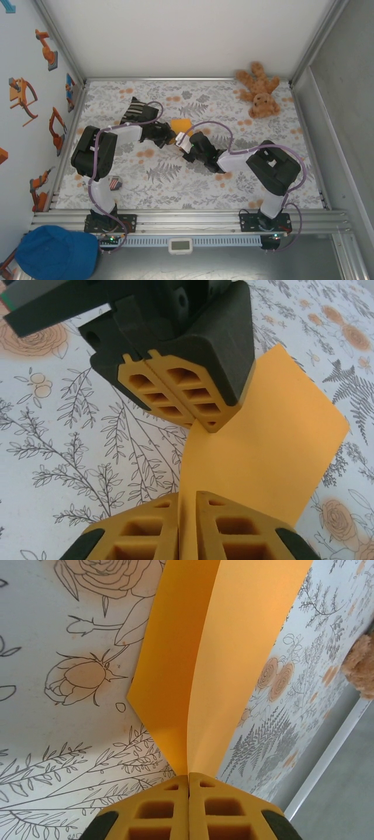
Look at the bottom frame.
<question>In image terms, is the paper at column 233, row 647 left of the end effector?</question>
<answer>No</answer>
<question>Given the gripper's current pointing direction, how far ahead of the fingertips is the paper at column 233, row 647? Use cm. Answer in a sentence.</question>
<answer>To be level with the paper at column 233, row 647, the gripper must still advance 3.8 centimetres.</answer>
